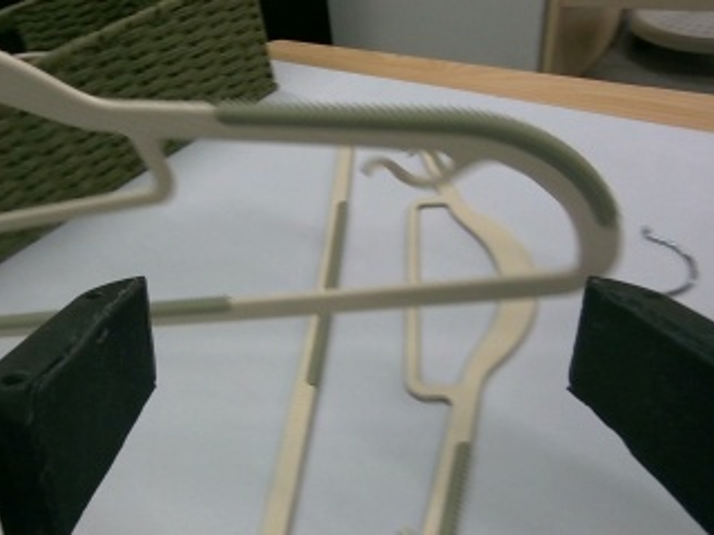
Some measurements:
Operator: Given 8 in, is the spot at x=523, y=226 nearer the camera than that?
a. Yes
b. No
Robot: b
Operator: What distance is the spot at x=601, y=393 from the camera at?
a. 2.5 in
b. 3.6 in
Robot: b
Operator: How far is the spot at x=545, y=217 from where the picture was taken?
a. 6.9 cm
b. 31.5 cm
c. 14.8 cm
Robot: b
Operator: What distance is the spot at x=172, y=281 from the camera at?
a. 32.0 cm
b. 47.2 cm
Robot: a
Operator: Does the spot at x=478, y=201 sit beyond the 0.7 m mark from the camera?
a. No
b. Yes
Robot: a
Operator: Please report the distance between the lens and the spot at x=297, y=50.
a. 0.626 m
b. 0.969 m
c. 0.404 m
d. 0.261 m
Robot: a
